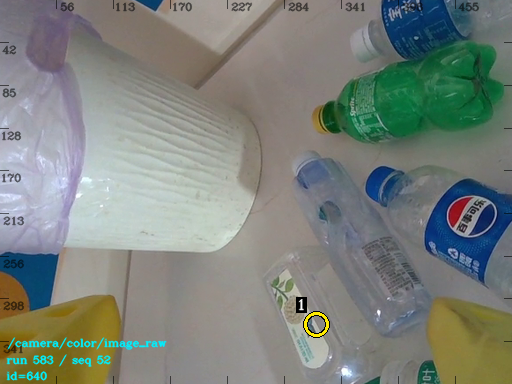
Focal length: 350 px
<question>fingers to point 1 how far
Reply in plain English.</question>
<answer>Around 198 mm, I'd say.</answer>
